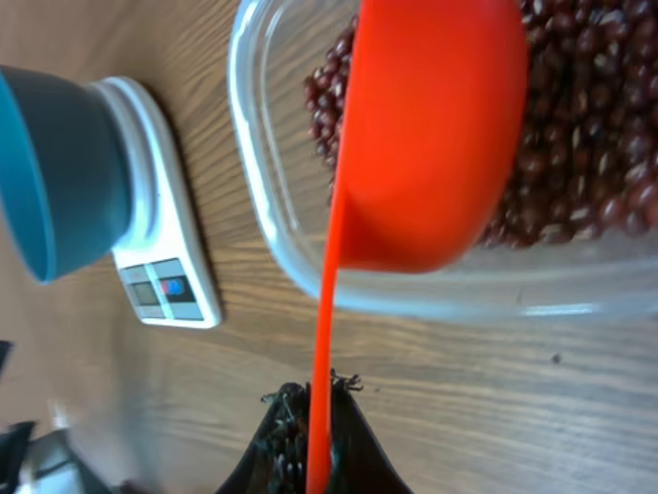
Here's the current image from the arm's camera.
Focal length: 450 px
**Question:** So how far away from us is the point at (340,45) in this picture, in centimeters? No need to be exact. Spell it out.
**Answer:** seventeen centimetres

**Question:** For this image, determine the depth of the point at (559,327). (Unit: centimeters) No need to be exact. Spell it out.
**Answer:** seventeen centimetres

**Question:** How far does the point at (543,143) lie from the point of view of this shot, in centimeters? No need to be exact. Spell it out.
**Answer:** thirteen centimetres

